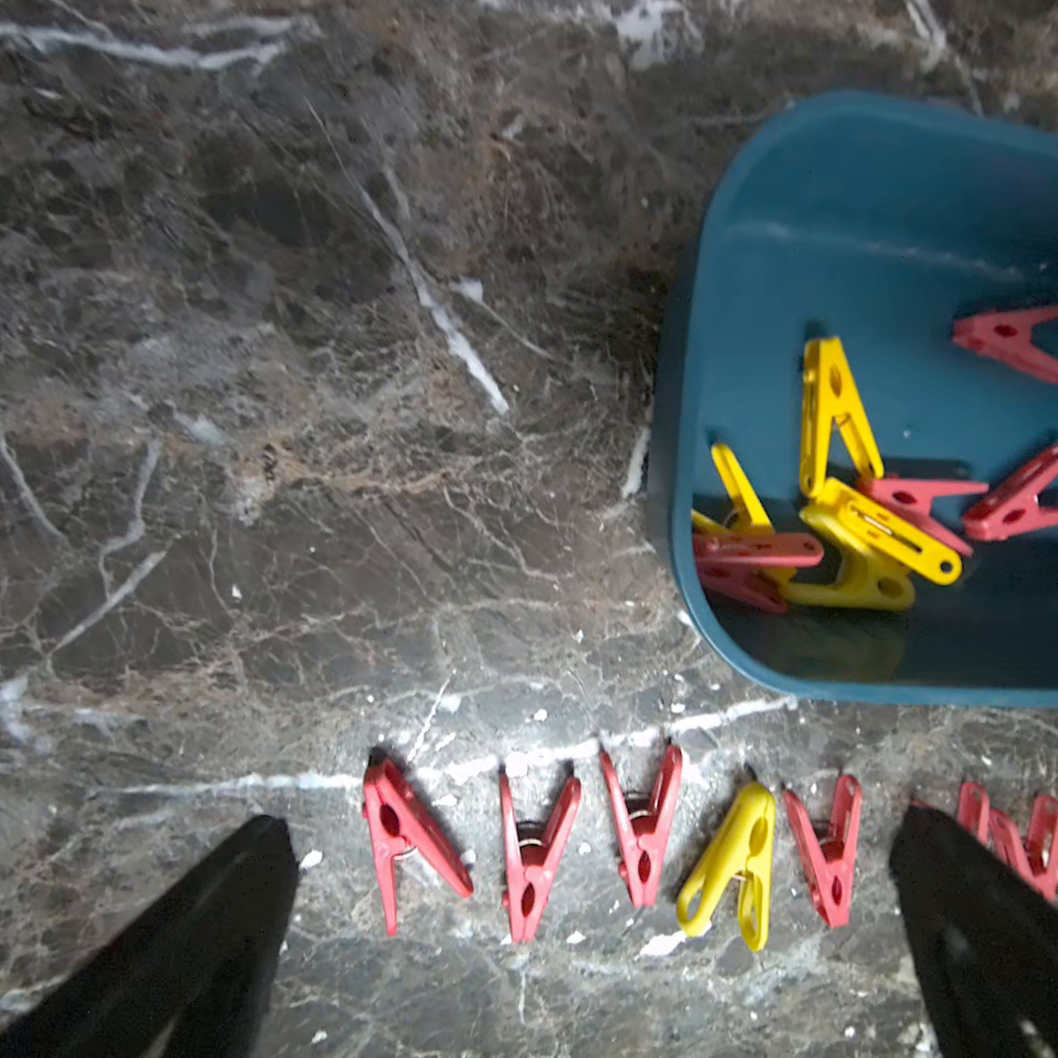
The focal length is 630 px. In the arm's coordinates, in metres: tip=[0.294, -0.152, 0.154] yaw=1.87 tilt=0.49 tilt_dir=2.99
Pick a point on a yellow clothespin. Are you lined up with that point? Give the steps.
Yellow clothespin: pixel (742, 850)
Where the gripper would land: (500, 615)
Offset right in the image ~ 0.090 m
Offset up in the image ~ -0.087 m
Image right, in the arm's axes = (cos(yaw), sin(yaw)) = (cos(1.87), sin(1.87)) = (-0.295, 0.956)
Image up, in the arm's axes = (-sin(yaw), cos(yaw)) = (-0.956, -0.295)
Move = offset right * image right + offset up * image up = 0.090 * (-0.295, 0.956) + (-0.087) * (-0.956, -0.295) = (0.057, 0.112) m
Goal = tip + move = (0.294, -0.152) + (0.057, 0.112) = (0.351, -0.040) m
Distance to move = sqrt(0.057**2 + 0.112**2) = 0.126 m
Lined up (within 0.02 m)? 0.126 >= 0.02, so no
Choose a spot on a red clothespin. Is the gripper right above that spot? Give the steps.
Red clothespin: pixel (406, 831)
Where the gripper would land: (500, 615)
Offset right in the image ~ -0.034 m
Offset up in the image ~ -0.067 m
Image right, in the arm's axes = (cos(yaw), sin(yaw)) = (cos(1.87), sin(1.87)) = (-0.295, 0.956)
Image up, in the arm's axes = (-sin(yaw), cos(yaw)) = (-0.956, -0.295)
Move = offset right * image right + offset up * image up = -0.034 * (-0.295, 0.956) + (-0.067) * (-0.956, -0.295) = (0.074, -0.013) m
Goal = tip + move = (0.294, -0.152) + (0.074, -0.013) = (0.368, -0.165) m
Distance to move = sqrt(0.074**2 + (-0.013)**2) = 0.075 m
Lined up (within 0.02 m)? 0.075 >= 0.02, so no
